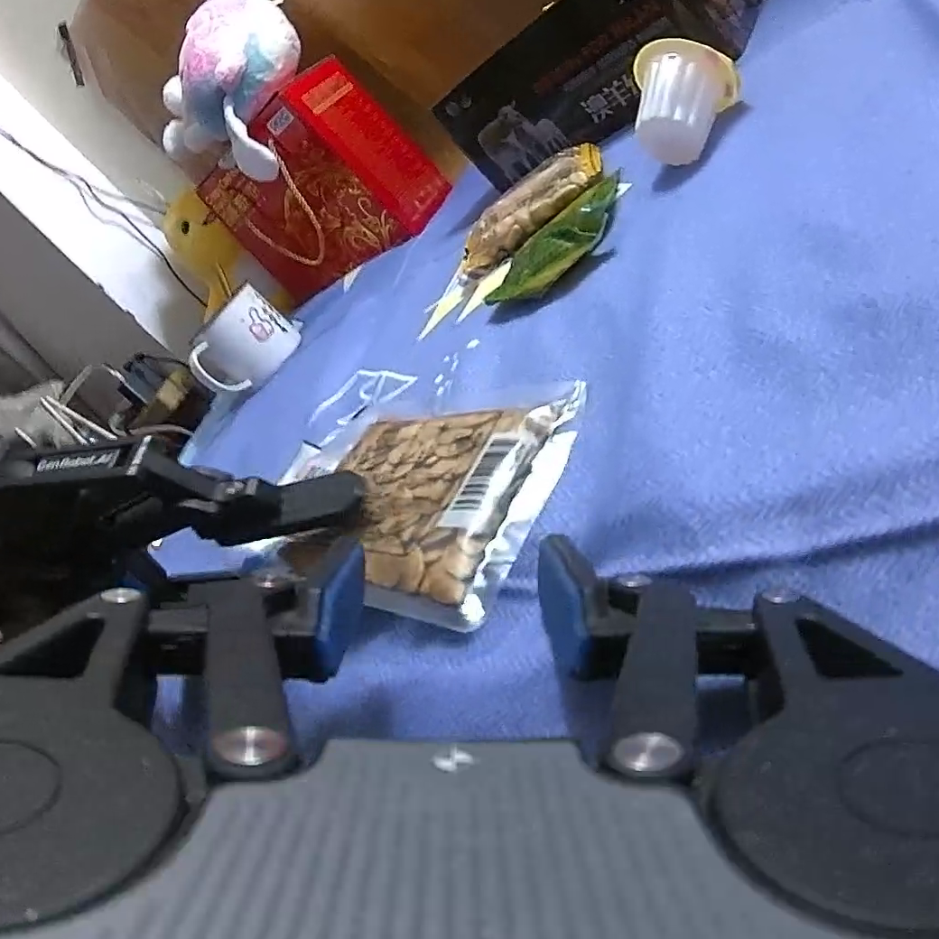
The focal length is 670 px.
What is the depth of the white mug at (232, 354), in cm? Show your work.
Physical span ≈ 10.7 cm
Edge pixels: (204, 384), (276, 310)
Span in pixels = √((276 − 204)² + (384 − 310)²) = 103 px
Depth = focal length × physical span / span in pixels = 670 × 10.7 / 103 = 69.6 cm
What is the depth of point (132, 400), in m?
0.959
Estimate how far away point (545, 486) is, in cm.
17.0
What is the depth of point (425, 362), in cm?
33.2
